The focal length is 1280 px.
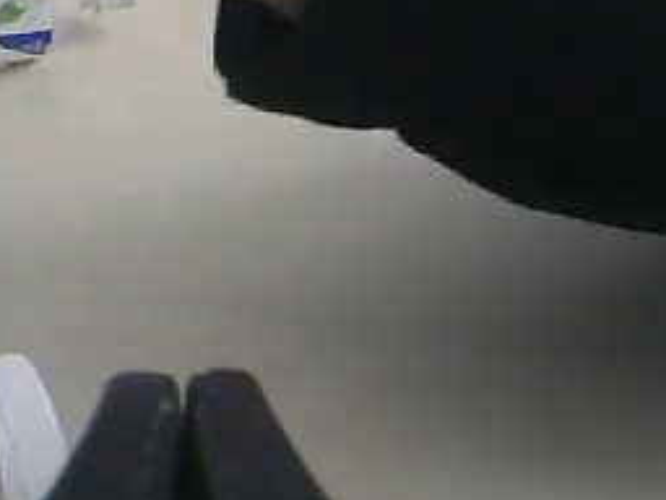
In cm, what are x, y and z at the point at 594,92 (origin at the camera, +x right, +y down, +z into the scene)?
(5.6, -3.4, 28.4)

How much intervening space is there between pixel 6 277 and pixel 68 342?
4.0cm

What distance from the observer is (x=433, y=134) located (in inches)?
11.65

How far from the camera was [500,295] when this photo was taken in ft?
1.400

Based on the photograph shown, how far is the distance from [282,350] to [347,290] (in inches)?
1.37

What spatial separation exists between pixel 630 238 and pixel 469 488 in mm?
127

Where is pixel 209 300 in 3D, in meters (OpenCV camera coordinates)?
(-0.040, 0.017, 0.417)

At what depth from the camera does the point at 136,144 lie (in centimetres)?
48.2

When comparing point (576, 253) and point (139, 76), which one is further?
point (139, 76)

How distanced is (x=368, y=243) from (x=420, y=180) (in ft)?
0.136

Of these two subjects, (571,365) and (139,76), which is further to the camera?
(139,76)

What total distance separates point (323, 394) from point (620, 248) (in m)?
0.122

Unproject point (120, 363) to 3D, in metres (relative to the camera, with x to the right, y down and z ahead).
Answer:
(-0.065, 0.035, 0.393)

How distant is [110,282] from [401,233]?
0.334 feet

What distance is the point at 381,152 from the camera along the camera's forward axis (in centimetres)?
48.4

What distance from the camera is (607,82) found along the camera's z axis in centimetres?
28.3

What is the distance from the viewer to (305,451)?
37.2 cm

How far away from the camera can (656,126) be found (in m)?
0.291

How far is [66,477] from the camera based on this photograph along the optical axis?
96 mm

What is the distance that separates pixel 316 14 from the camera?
265 mm
